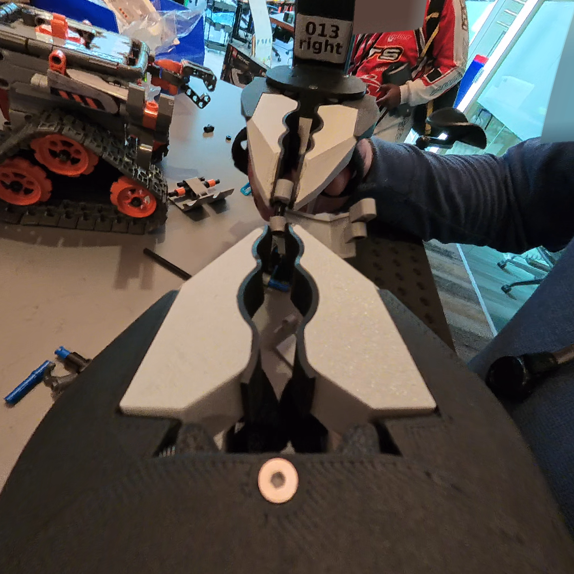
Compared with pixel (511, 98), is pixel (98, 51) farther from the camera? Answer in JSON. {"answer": false}
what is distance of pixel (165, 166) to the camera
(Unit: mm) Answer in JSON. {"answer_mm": 339}
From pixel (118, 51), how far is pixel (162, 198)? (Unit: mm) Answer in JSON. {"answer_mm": 108}
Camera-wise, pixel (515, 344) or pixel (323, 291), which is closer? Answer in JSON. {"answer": "pixel (323, 291)"}
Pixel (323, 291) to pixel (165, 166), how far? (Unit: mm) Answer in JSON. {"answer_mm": 316}
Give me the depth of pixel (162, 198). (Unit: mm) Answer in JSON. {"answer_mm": 243}
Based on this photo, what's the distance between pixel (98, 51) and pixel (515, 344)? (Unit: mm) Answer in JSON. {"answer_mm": 373}
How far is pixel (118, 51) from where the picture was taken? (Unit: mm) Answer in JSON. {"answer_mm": 212}
